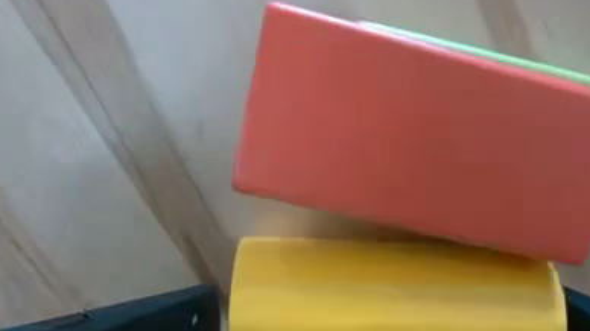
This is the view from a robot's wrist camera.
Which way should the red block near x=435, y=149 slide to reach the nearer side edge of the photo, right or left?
Right
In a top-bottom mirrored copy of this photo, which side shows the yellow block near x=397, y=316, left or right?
Right
